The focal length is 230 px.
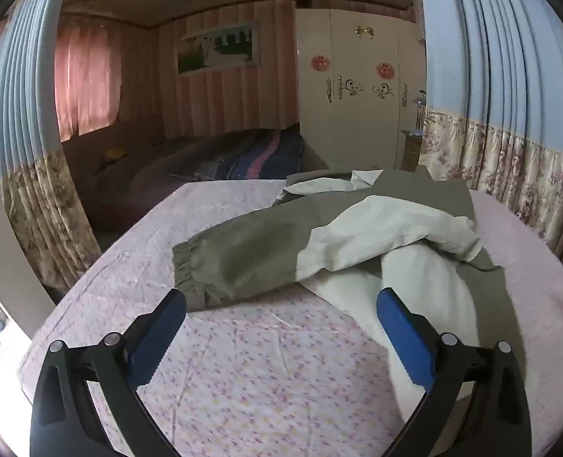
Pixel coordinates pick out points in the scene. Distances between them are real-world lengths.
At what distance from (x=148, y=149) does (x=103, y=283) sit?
2.337 metres

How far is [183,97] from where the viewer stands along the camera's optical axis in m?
3.099

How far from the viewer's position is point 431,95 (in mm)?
527

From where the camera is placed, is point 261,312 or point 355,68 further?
point 355,68

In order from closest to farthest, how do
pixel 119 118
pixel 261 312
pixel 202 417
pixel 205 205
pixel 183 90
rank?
pixel 202 417
pixel 261 312
pixel 205 205
pixel 119 118
pixel 183 90

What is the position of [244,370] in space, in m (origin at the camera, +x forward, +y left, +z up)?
(0.195, 0.036, -0.139)

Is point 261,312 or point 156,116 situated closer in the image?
point 261,312

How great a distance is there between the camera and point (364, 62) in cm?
212.6

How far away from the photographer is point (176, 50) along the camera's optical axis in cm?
263.8

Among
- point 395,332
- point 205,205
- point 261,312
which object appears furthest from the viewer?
point 205,205

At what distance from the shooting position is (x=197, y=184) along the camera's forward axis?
63.3 centimetres

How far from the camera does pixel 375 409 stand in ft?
0.503

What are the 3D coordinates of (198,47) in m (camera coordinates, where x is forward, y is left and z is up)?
(2.624, 1.294, 2.817)

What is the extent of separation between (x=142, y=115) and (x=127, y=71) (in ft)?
2.727

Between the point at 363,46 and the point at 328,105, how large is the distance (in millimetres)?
939

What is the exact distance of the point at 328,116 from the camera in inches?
99.54

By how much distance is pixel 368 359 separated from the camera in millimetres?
204

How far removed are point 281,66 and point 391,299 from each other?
11.646 feet

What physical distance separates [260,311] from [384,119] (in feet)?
9.579

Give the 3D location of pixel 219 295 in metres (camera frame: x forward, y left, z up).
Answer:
(0.259, 0.073, -0.079)

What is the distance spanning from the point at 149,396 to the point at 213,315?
12.7 centimetres

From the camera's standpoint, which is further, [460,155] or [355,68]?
[355,68]

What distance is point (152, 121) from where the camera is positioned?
3079 millimetres
